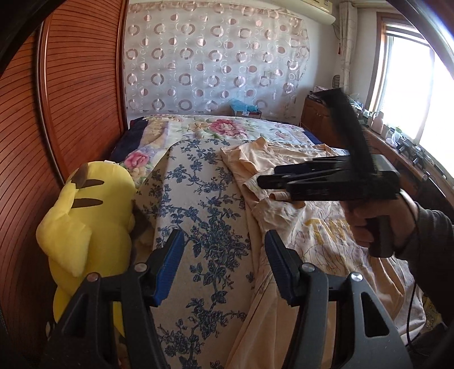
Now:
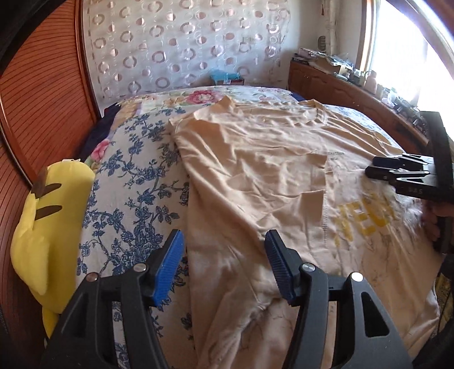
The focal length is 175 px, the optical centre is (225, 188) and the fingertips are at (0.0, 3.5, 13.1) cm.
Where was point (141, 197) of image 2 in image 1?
[211, 202]
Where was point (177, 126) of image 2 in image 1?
[229, 155]
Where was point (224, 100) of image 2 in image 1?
[259, 140]
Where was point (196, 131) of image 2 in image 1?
[242, 161]
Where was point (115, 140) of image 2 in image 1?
[175, 156]
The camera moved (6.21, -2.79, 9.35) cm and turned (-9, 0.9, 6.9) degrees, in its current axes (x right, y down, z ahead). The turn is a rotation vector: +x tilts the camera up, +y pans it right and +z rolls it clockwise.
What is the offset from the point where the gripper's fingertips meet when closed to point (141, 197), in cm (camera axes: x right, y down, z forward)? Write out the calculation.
Match in image 1: (211, 202)
Lens distortion: too large to triangulate
Depth by eye ≈ 16.8 cm
Right of the camera ≈ -8.8 cm
Down from the camera ≈ 1.0 cm
Offset = (right, down, depth) - fingertips = (-8.8, 1.0, 16.8) - (0.0, 3.5, 13.1) = (-8.8, -2.5, 3.7) cm
Is that point where the fingertips would close? no
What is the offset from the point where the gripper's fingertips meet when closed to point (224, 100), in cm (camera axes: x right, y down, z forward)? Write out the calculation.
Match in image 1: (259, 140)
Lens distortion: too large to triangulate
Depth by eye ≈ 28.7 cm
Right of the camera ≈ -0.3 cm
Down from the camera ≈ -15.9 cm
Offset = (right, down, depth) - fingertips = (-0.3, -15.9, 28.7) - (0.0, 3.5, 13.1) = (-0.3, -19.4, 15.6) cm
Is that point where the fingertips would close? no
